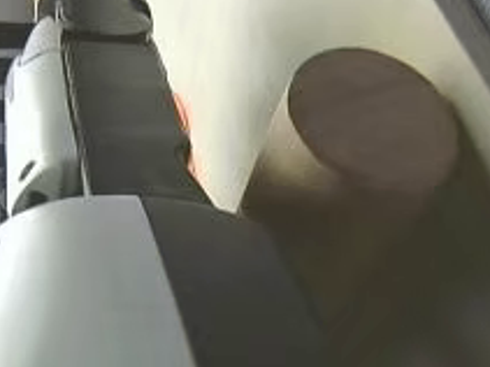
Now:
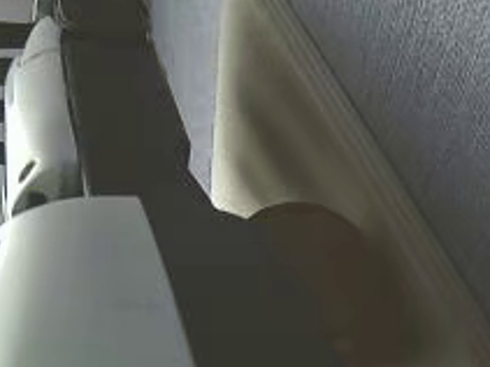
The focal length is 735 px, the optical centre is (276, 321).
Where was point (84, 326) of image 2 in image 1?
moved
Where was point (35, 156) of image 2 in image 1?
on the gripper
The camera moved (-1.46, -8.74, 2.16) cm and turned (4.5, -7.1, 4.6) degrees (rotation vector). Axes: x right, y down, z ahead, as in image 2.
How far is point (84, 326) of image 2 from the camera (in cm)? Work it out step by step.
Same point in image 1: it moved, so can't triangulate
Depth ≈ 6.8 cm
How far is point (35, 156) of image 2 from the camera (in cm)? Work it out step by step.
Same point in image 1: it moves with the camera, so can't triangulate
Depth ≈ 10.1 cm
